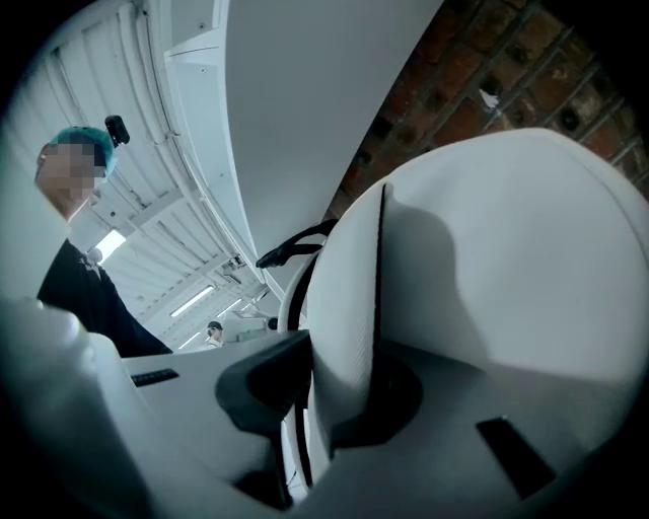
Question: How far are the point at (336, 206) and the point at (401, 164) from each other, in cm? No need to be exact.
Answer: approx. 26 centimetres

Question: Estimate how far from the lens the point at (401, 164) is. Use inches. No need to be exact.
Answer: approx. 11 inches

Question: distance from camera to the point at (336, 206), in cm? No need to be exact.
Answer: approx. 50 centimetres

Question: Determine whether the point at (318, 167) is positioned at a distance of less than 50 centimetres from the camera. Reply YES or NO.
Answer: YES

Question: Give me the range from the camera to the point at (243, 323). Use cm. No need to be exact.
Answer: approx. 20 centimetres

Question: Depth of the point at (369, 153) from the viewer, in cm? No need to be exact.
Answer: approx. 31 centimetres

